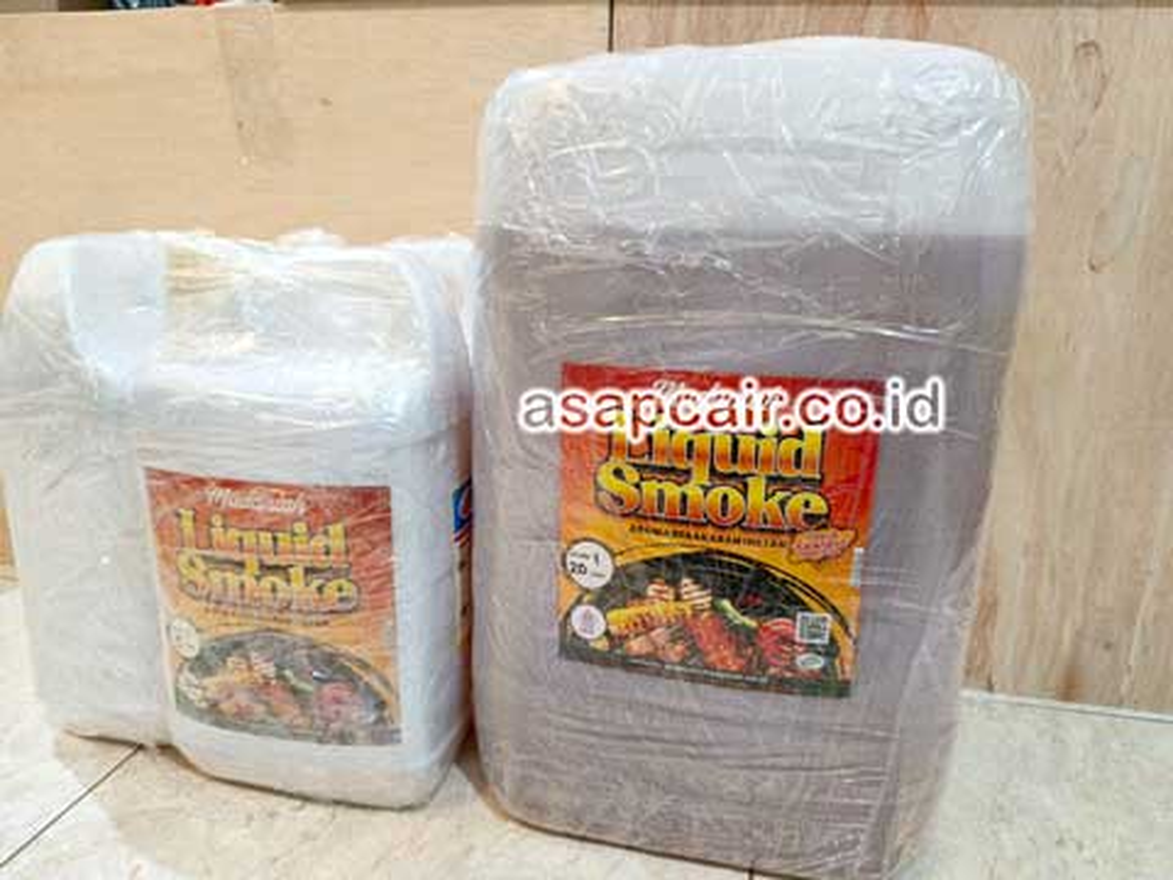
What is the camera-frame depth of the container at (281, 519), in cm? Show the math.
Opposite edges: (302, 242), (299, 796)
Real span parallel to the image plane ≈ 35.2 cm
Span in the image = √((302 − 299)² + (796 − 242)²) = 554 px
Focal length ≈ 780 px
Distance from the camera = focal length × real span / span in the image = 780 × 35.2 / 554 = 49.6 cm
